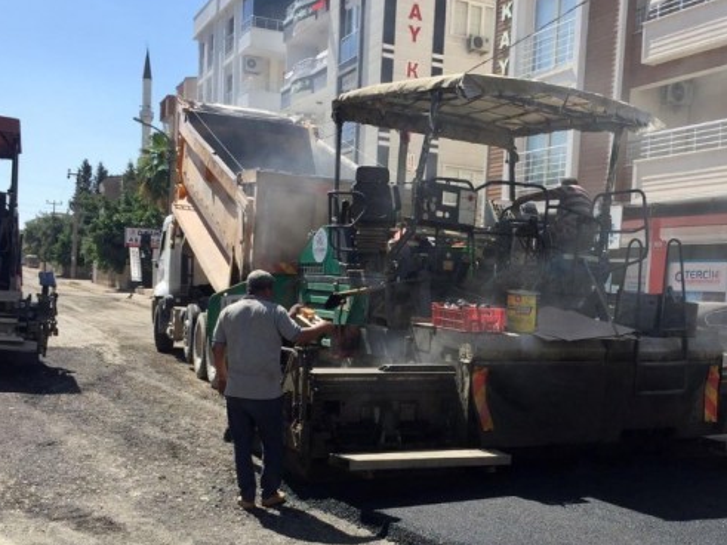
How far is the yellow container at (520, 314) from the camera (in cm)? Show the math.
Opposite edges: (521, 290), (521, 333)
Real size ≈ 31.7 cm
Size in pixels = 333 - 290 = 43 px
Focal length ≈ 970 px
Depth = focal length * real size / size in pixels = 970 * 31.7 / 43 = 715.1 cm
